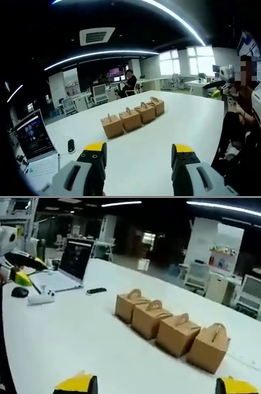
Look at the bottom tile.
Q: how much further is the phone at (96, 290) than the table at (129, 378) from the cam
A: 49.6 cm.
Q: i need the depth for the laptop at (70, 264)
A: 96.6 cm.
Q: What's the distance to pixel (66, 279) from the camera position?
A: 93.7 cm.
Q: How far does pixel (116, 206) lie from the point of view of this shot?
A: 523.4 cm.
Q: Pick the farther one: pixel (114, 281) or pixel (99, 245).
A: Pixel (99, 245).
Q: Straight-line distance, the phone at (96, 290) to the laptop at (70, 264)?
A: 29.6 cm.
